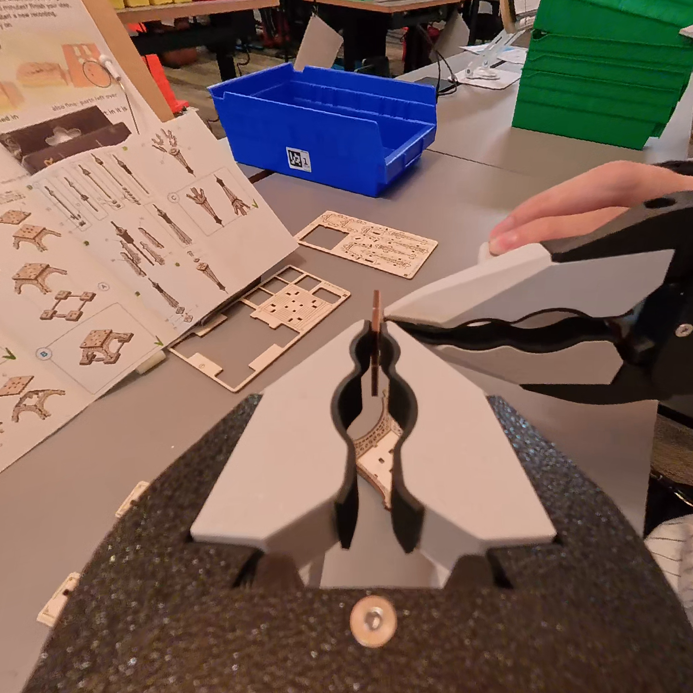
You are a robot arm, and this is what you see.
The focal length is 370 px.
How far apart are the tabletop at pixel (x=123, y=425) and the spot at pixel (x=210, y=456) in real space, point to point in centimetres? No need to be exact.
about 27 cm
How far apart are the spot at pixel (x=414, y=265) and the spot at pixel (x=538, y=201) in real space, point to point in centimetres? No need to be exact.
about 29 cm
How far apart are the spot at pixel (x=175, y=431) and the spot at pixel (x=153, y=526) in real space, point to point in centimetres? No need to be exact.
about 25 cm
